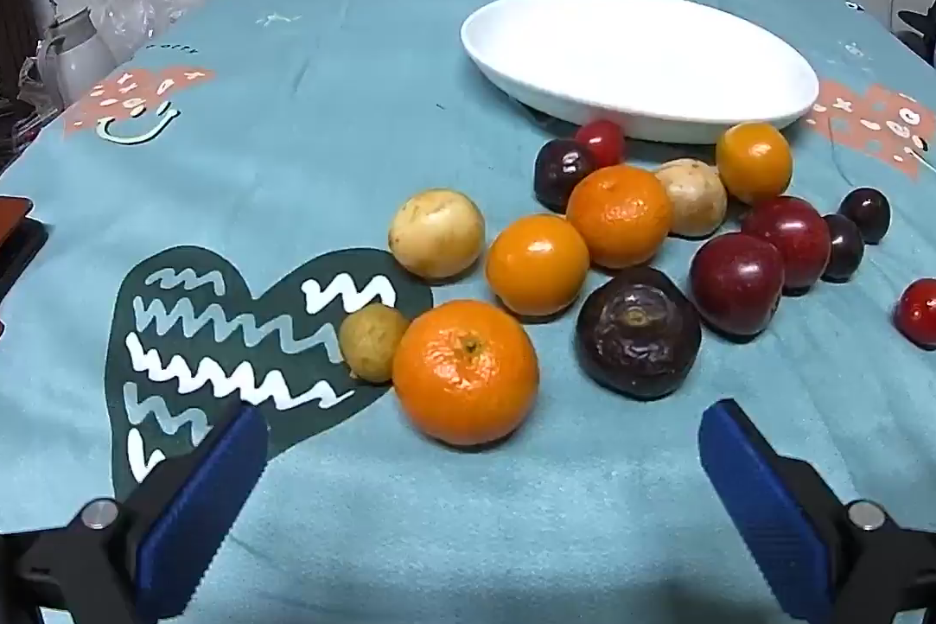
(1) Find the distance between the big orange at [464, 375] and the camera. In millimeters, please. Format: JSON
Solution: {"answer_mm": 149}
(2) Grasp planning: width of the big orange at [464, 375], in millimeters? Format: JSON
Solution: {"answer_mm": 43}
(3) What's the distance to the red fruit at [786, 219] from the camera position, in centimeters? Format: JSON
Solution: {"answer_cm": 19.5}
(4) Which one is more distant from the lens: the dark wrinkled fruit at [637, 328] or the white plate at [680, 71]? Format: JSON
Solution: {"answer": "white plate"}
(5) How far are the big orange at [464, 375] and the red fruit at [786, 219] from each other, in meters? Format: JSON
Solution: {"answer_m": 0.148}
